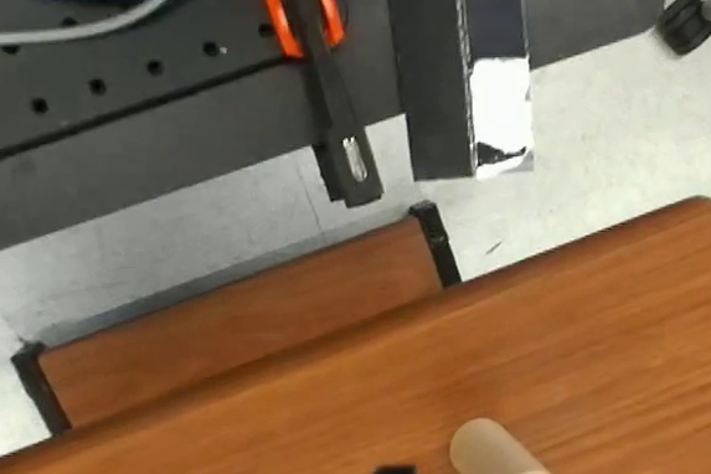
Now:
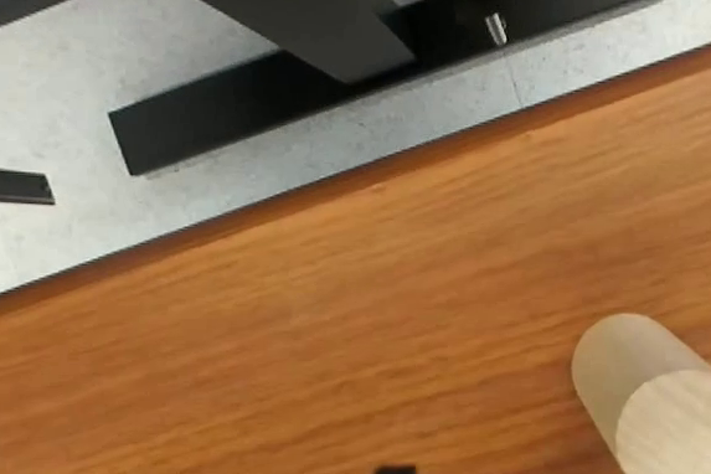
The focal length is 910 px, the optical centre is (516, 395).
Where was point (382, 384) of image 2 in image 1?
[339, 470]
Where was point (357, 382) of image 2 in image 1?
[323, 471]
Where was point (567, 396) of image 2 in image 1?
[447, 466]
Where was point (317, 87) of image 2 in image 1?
hidden
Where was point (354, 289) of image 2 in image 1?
[320, 418]
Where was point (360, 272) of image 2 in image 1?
[323, 407]
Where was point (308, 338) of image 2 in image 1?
[292, 448]
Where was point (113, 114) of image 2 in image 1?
out of view
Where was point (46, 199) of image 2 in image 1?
out of view
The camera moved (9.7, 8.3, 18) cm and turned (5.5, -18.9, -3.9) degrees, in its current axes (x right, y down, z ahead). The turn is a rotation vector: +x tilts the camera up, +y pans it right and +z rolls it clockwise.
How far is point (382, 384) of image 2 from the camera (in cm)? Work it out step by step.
Same point in image 1: (339, 470)
Lens distortion: small
With the camera's turn undone = (339, 470) rotated by (-5.5, 18.9, 3.9) degrees = (634, 556)
Disparity in x = 634 − 382 = 252 px
Pixels from centre = 634 − 516 = 118 px
Depth = (focal length × move right − pixels from centre × move ahead) / disparity = (910 × 9.7 − 118 × 18) / 252 = (8827 − 2124) / 252 = 6703 / 252 = 26.6 cm
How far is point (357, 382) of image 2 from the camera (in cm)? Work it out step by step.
Same point in image 1: (323, 471)
Lens distortion: small
With the camera's turn undone = (323, 471) rotated by (-5.5, 18.9, 3.9) degrees = (618, 556)
Disparity in x = 618 − 357 = 261 px
Pixels from centre = 618 − 516 = 102 px
Depth = (focal length × move right − pixels from centre × move ahead) / disparity = (910 × 9.7 − 102 × 18) / 261 = (8827 − 1836) / 261 = 6991 / 261 = 26.8 cm
